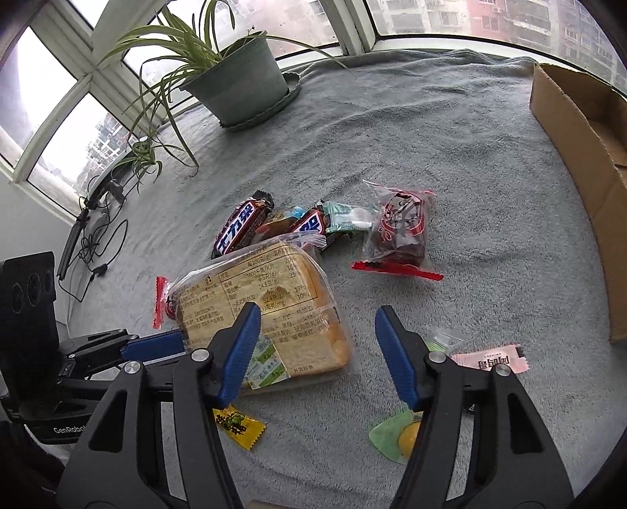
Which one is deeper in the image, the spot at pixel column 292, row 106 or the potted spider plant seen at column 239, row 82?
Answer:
the spot at pixel column 292, row 106
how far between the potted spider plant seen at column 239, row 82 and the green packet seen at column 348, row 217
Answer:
approximately 24.6 cm
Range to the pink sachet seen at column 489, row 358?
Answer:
approximately 10.1 cm
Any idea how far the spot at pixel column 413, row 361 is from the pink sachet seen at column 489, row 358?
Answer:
approximately 7.5 cm
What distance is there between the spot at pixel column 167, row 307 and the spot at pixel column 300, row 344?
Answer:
approximately 13.9 cm
